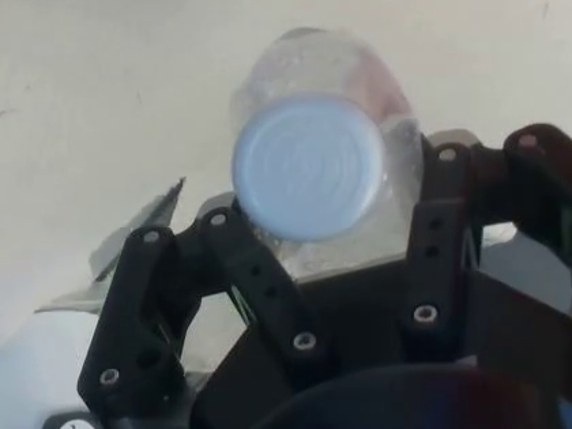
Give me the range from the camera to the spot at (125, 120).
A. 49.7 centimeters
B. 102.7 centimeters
A. 49.7 centimeters
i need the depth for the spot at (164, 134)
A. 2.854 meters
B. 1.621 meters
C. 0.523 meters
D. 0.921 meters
C. 0.523 meters
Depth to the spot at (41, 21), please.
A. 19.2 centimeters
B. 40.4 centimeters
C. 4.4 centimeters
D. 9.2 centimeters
B. 40.4 centimeters
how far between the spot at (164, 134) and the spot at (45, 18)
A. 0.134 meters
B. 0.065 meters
A. 0.134 meters
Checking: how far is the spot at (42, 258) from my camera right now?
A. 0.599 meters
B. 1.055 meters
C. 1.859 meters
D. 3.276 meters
A. 0.599 meters
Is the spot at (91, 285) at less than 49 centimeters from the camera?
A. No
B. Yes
A. No
